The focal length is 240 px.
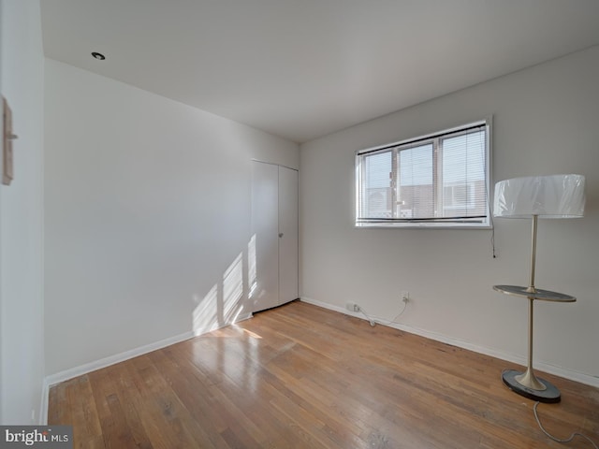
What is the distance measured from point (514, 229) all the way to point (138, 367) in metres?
3.61

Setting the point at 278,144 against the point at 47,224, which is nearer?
the point at 47,224

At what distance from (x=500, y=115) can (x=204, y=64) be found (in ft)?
8.94

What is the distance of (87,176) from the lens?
2.11m

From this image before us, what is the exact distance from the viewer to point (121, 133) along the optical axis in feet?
7.48

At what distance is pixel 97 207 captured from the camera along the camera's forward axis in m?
2.15

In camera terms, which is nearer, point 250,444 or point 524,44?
point 250,444

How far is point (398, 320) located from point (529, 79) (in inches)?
107

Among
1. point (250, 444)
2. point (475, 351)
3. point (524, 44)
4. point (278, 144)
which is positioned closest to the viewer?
point (250, 444)

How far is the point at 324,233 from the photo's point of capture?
3.78m

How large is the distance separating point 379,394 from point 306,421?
614 millimetres

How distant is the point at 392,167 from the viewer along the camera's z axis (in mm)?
3080

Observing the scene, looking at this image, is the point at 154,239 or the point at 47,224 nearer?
the point at 47,224

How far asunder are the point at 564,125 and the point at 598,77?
14.3 inches

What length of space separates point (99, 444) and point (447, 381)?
95.9 inches

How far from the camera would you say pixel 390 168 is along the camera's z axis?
3098 mm

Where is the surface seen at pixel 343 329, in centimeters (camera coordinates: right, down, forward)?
(54, 129, 297)

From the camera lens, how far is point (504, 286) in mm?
2006

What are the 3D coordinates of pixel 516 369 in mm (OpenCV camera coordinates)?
(1856, 1247, 2086)

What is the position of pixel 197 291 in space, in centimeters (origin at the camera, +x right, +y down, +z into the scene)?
(-117, 77, 281)

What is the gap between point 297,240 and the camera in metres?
4.10

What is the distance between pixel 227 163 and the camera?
10.2ft

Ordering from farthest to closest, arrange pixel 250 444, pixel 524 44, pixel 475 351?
pixel 475 351, pixel 524 44, pixel 250 444
